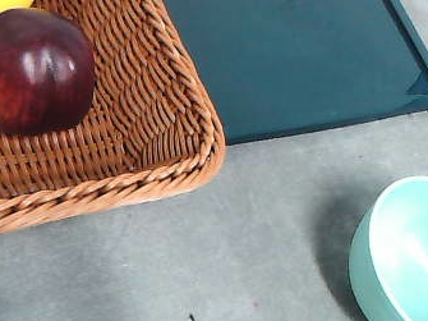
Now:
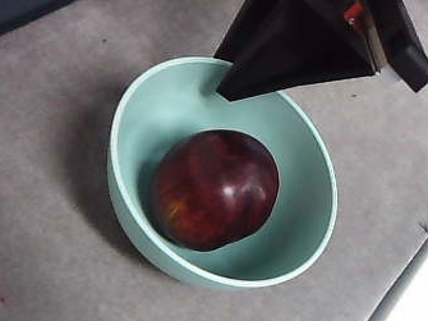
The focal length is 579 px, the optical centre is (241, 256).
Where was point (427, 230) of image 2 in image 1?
out of view
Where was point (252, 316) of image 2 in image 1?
out of view
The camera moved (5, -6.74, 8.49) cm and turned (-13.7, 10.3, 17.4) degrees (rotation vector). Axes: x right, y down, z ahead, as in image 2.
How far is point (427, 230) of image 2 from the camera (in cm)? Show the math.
Same point in image 1: out of view, so can't triangulate
Depth ≈ 40.7 cm
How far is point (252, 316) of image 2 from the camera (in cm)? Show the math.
Same point in image 1: out of view, so can't triangulate
Depth ≈ 32.1 cm
